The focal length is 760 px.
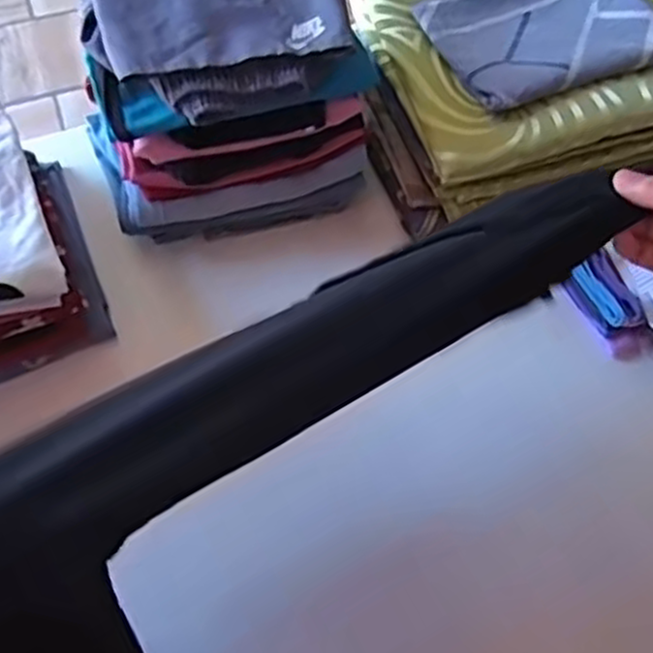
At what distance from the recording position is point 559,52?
0.70 meters

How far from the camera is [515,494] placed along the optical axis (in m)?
0.85

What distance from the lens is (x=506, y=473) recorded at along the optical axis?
33.64 inches

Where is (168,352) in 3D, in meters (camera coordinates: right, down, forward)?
(-0.146, 0.022, 0.721)

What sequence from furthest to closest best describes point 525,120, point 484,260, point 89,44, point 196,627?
point 196,627, point 525,120, point 89,44, point 484,260

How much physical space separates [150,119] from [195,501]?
0.43 meters

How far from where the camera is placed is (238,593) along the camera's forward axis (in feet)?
2.77

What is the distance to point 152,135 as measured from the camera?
25.18 inches

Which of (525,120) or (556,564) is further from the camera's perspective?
(556,564)

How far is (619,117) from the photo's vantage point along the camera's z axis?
0.68 meters

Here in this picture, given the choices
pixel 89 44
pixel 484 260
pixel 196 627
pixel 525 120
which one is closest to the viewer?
pixel 484 260

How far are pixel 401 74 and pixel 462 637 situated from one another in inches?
23.69

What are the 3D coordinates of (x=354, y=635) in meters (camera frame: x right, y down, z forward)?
(0.032, 0.331, 0.853)

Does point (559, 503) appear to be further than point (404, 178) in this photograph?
Yes

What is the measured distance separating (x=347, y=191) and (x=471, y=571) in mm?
445

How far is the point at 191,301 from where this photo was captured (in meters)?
0.74

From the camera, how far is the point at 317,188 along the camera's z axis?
72.7 cm

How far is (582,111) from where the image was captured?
68.5cm

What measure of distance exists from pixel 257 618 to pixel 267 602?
19mm

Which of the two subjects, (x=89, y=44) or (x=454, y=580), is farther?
(x=454, y=580)

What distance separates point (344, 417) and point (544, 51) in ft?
1.52

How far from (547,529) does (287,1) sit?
608 mm

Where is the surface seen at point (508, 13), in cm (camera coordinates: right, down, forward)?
(18.6, -32.2, 74.3)
